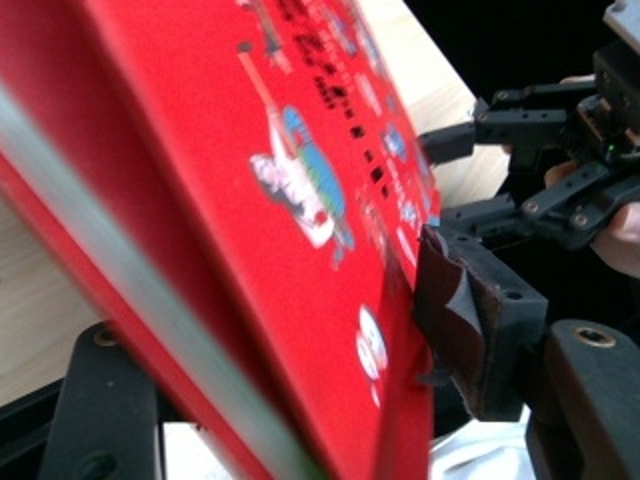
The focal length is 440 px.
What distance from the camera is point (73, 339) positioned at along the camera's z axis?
5.67 inches

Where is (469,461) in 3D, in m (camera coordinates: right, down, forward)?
(0.084, 0.125, 0.252)

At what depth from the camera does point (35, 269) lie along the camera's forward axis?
14.5cm

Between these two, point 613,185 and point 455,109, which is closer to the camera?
point 613,185

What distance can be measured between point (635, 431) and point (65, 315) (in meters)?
0.156

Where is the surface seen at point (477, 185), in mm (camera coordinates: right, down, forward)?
(133, -47, 381)

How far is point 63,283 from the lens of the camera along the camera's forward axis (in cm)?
14.9

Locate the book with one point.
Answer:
(247, 181)

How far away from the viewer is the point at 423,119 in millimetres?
371

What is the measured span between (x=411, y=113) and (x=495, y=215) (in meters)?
0.157

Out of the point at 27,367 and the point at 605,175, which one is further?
the point at 605,175

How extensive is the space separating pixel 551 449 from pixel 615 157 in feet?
0.706

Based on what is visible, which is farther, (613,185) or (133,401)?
(613,185)

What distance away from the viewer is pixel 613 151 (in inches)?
9.29

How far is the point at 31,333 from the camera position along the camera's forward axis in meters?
0.137

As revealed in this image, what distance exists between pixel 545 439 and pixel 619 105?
8.65 inches

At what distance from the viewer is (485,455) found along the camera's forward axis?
0.260 metres

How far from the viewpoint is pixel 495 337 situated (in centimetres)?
7.9
